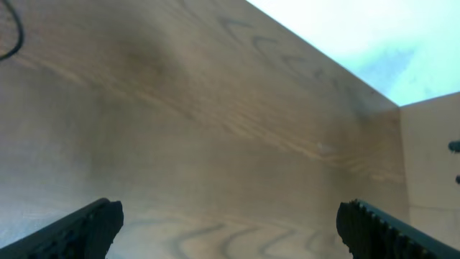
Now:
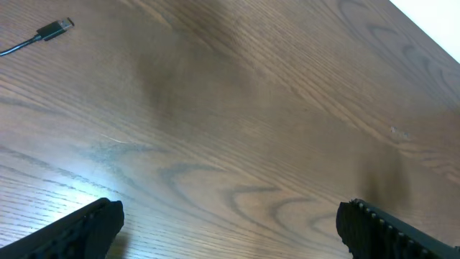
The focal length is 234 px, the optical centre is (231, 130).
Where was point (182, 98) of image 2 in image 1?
[109, 155]
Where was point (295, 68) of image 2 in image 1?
[223, 106]
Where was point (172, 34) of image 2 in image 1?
[91, 92]
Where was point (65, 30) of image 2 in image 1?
out of view
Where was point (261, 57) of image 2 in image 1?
[188, 101]
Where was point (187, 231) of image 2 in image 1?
out of view
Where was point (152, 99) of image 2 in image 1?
[75, 162]
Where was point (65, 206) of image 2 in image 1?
out of view
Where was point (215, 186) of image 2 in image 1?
[158, 239]
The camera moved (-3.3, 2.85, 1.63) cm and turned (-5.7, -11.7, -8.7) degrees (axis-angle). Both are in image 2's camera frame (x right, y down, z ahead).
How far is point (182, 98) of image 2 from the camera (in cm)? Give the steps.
Match in image 1: (109, 155)
Lens distortion: small
With the camera's turn undone = (109, 155) rotated by (5.7, 11.7, 8.7) degrees = (164, 117)
Shift in y = 117 − 98 = 19 px
Pixels from centre = 117 − 130 = -13 px
Depth = (focal length × move down − pixels from centre × move ahead) / shift = (234 × 2.85 − (-13) × 1.63) / 19 = (666.9 − (-21.19)) / 19 = 688.09 / 19 = 36.2 cm
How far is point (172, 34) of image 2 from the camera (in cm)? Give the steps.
Match in image 1: (91, 92)
Lens distortion: small
With the camera's turn undone = (91, 92) rotated by (5.7, 11.7, 8.7) degrees = (155, 56)
Shift in y = 56 − 34 = 22 px
Pixels from centre = 56 − 130 = -74 px
Depth = (focal length × move down − pixels from centre × move ahead) / shift = (234 × 2.85 − (-74) × 1.63) / 22 = (666.9 − (-120.62)) / 22 = 787.52 / 22 = 35.8 cm
